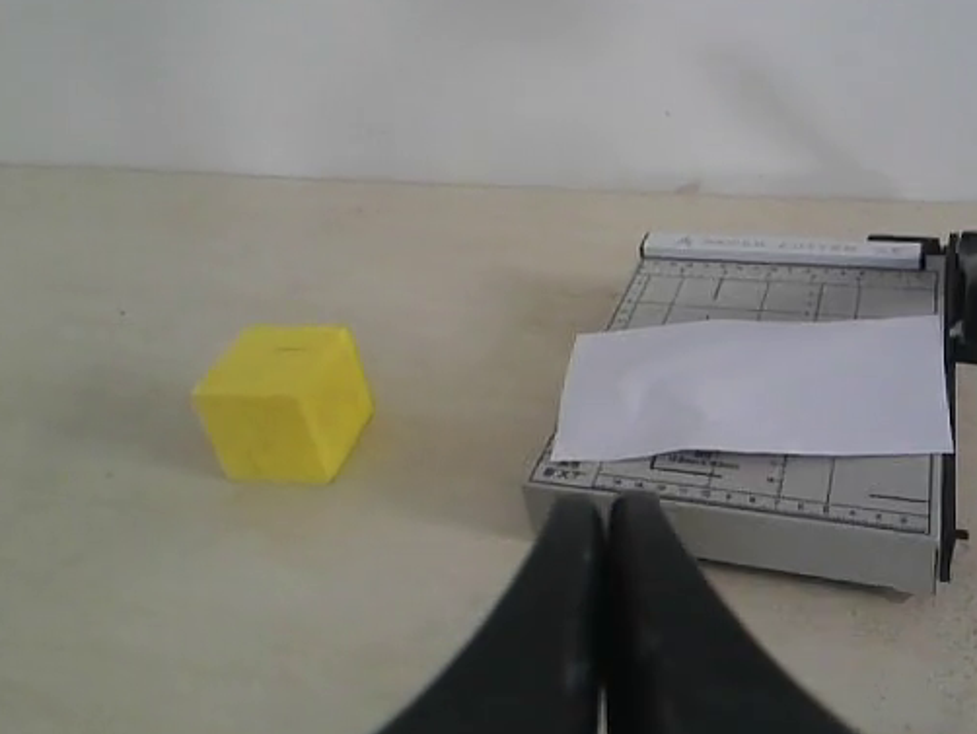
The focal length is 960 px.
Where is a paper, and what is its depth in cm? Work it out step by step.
Pixel: (744, 386)
Edge pixels: (563, 394), (945, 384)
Size in pixels = √((945 − 563)² + (394 − 384)²) = 382 px
Actual size ≈ 18.3 cm
Depth = focal length × actual size / size in pixels = 960 × 18.3 / 382 = 46.0 cm
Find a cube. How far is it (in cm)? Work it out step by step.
Pixel: (283, 405)
Edge pixels: (193, 403), (372, 403)
Size in pixels = 372 − 193 = 179 px
Actual size ≈ 9.4 cm
Depth = focal length × actual size / size in pixels = 960 × 9.4 / 179 = 50.4 cm
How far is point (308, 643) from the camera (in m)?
0.421
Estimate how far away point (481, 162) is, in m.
0.795
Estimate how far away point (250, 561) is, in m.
0.468
